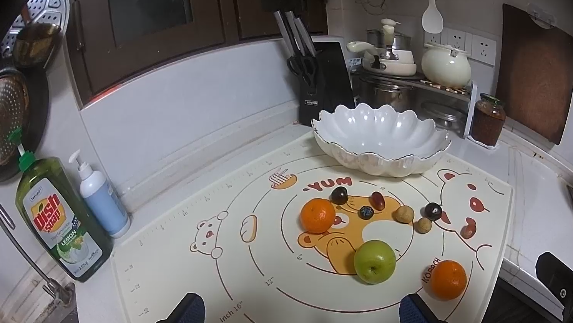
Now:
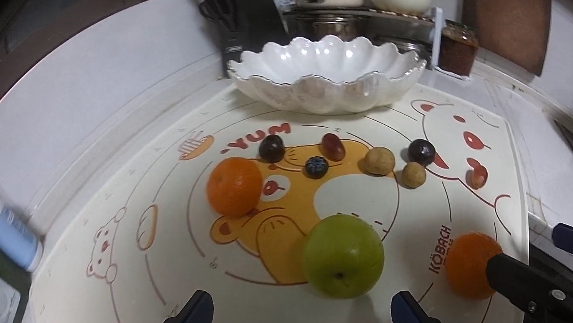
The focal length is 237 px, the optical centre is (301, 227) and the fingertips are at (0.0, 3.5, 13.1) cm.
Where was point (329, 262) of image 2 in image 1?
[368, 261]
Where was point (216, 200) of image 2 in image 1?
[307, 222]
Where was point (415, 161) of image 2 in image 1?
[427, 216]
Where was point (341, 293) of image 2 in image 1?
[371, 278]
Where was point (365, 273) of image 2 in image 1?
[385, 269]
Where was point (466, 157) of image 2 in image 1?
[466, 217]
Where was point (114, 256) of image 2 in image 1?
[219, 242]
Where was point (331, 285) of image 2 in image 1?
[367, 273]
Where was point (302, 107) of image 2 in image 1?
[361, 169]
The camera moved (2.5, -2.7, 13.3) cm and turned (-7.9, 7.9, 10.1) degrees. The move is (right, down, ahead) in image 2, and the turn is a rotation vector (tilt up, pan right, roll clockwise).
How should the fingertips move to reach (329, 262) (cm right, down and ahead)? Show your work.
Same point in image 1: (368, 261)
Lens distortion: small
Corrected for the turn = (368, 261) rotated by (7.9, -7.9, -10.1) degrees = (335, 219)
Parallax in y = 219 - 262 = -43 px
Pixels from centre = 219 - 227 = -8 px
Depth = (focal length * move down - pixels from centre * move ahead) / parallax = (237 * (-2.7) - (-8) * 13.3) / (-43) = (-639.9 - (-106.4)) / (-43) = -533.5 / (-43) = 12.4 cm
Right of the camera = (x - centre x) * depth / focal length = (329 - 301) * 12.4 / 237 = 1.5 cm
Down from the camera = (y - centre y) * depth / focal length = (262 - 227) * 12.4 / 237 = 1.8 cm
From the fingertips = (right, down, depth) - fingertips = (1.5, 1.8, 12.4) - (0.0, 3.5, 13.1) = (1.5, -1.7, -0.7) cm
Between the fingers? maybe
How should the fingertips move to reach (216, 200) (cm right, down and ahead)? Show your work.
Same point in image 1: (307, 222)
Lens distortion: too large to triangulate
Estimated depth ≈ 17.1 cm
Right of the camera ≈ -6.5 cm
Down from the camera ≈ -2.1 cm
From the fingertips = (right, down, depth) - fingertips = (-6.5, -2.1, 17.1) - (0.0, 3.5, 13.1) = (-6.5, -5.6, 4.0) cm
Between the fingers? no
